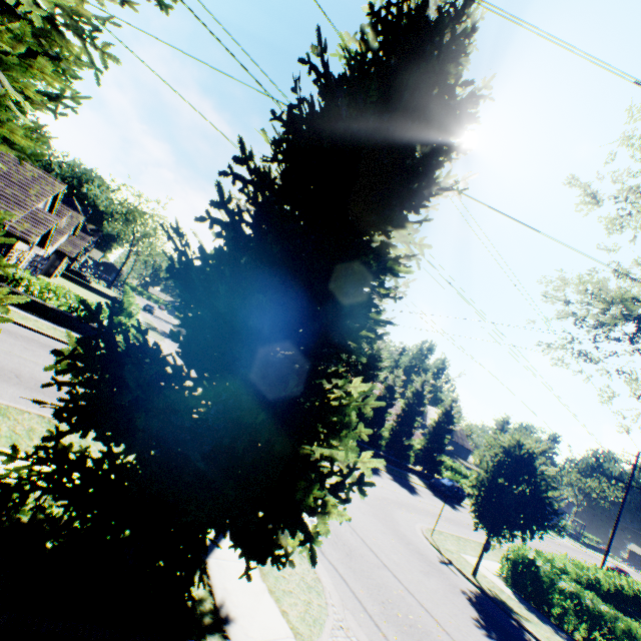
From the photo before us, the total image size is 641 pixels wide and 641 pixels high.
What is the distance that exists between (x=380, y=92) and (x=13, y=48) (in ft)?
13.9

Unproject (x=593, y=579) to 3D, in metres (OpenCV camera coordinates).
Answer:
(17.00, 16.13, 19.97)

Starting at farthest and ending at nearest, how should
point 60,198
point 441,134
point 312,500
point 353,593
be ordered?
point 60,198, point 353,593, point 441,134, point 312,500

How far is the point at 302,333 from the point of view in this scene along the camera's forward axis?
16.9 ft

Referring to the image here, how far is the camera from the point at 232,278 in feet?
16.1

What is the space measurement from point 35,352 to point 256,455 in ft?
41.5

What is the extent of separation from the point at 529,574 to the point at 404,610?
31.9ft

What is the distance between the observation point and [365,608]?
7453 mm

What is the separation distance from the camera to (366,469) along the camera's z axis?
513 centimetres

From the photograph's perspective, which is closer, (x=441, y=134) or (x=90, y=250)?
(x=441, y=134)

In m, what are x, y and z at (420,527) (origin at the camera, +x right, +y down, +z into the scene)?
(5.15, 10.69, 16.56)

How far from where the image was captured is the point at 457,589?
37.4 feet

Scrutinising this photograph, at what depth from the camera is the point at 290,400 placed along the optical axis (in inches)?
170

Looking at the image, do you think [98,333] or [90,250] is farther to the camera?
[90,250]

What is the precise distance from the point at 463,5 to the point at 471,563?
19.9 meters

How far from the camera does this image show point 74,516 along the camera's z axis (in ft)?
10.5

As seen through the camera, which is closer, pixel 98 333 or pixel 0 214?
pixel 98 333

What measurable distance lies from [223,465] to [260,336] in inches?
71.9

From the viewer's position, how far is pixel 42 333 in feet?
48.4

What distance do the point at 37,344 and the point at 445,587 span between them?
18.0 metres

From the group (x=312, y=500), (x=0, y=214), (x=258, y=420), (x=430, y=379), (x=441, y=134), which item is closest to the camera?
(x=258, y=420)

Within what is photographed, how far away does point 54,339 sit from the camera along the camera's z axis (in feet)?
49.2

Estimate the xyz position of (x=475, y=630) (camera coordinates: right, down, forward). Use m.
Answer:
(4.44, 8.89, 9.19)
